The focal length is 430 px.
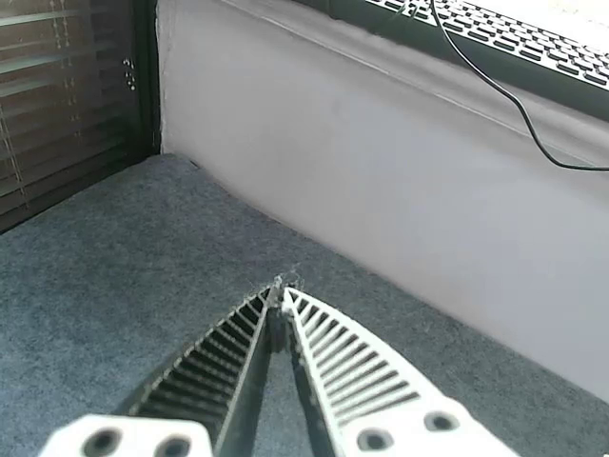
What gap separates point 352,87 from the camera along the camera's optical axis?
0.428m

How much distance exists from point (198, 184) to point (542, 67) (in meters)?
0.434

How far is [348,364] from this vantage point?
0.096 meters

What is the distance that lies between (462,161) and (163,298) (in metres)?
0.335

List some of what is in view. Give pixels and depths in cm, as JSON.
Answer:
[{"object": "white wall", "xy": [381, 170], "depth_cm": 46.7}]

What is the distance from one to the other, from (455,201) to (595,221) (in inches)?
4.70

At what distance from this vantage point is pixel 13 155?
1.565ft

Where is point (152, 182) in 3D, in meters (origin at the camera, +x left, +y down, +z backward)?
(0.205, -0.065, -0.584)

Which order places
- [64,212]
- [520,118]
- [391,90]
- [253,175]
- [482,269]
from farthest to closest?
[253,175]
[64,212]
[482,269]
[391,90]
[520,118]

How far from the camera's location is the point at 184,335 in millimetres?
434

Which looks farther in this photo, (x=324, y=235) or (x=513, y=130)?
(x=324, y=235)

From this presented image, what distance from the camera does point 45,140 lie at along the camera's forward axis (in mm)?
503

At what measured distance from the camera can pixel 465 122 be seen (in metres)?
0.385

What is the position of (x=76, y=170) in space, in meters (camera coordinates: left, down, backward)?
(0.296, -0.077, -0.562)

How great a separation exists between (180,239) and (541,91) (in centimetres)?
40.1

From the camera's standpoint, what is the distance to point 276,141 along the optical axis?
52.8 centimetres

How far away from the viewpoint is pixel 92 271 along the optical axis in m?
0.466
